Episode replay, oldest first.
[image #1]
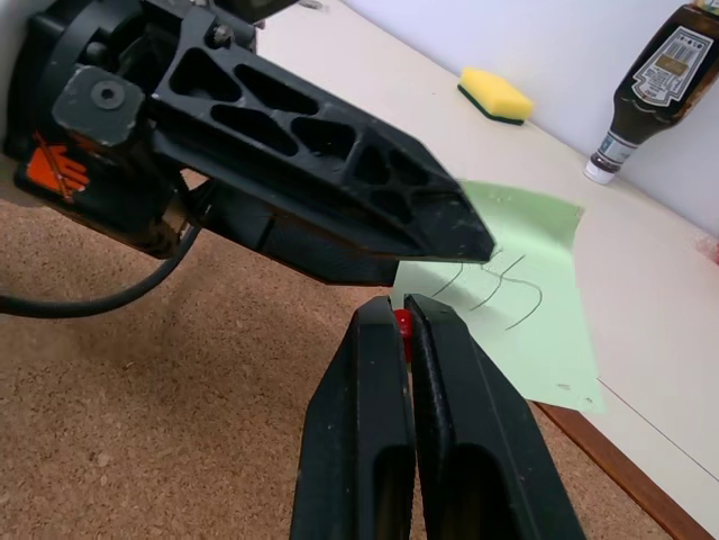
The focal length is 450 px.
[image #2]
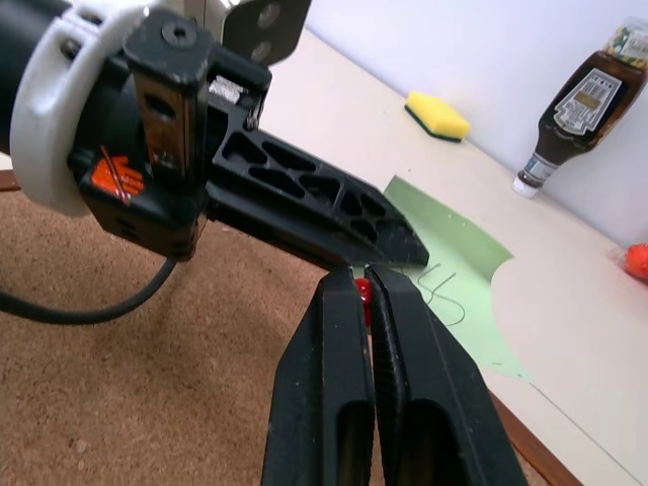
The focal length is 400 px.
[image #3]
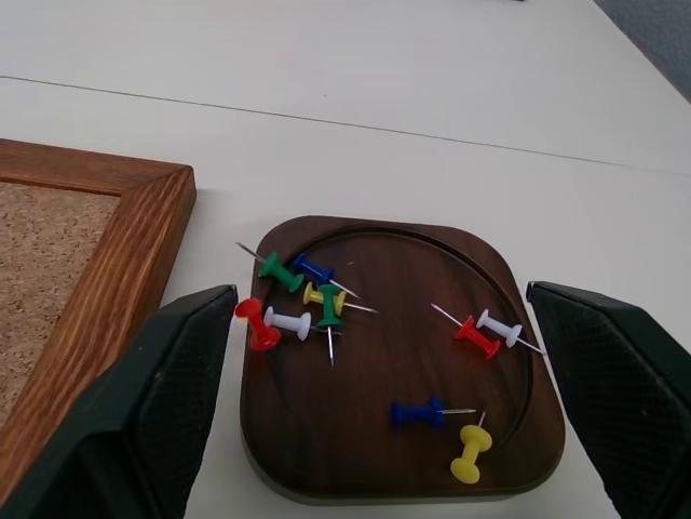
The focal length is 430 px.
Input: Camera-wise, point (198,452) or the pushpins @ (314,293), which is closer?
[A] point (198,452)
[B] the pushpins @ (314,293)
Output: A
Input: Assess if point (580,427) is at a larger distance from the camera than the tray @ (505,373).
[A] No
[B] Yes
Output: A
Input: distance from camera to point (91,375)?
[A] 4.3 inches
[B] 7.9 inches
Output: A
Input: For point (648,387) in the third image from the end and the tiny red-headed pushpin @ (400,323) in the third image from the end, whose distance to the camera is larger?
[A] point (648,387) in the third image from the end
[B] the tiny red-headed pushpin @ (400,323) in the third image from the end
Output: A
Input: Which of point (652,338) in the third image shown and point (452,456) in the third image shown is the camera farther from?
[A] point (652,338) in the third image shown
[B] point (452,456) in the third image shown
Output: B
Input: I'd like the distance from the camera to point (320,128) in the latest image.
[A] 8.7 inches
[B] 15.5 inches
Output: A
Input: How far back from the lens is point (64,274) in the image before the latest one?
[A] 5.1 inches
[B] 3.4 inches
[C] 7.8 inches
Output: C
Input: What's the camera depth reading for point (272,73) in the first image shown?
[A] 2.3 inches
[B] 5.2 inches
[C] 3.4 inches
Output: C
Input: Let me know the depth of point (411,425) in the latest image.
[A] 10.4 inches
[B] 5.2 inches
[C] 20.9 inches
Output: B
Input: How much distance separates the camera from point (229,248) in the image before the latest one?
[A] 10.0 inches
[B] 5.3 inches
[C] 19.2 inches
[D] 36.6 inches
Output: A
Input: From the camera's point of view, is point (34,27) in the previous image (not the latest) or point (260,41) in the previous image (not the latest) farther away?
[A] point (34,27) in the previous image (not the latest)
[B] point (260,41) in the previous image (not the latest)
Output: B
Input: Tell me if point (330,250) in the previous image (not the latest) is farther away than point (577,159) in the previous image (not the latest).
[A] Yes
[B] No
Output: B
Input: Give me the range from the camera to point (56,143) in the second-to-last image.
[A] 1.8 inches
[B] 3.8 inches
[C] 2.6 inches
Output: B
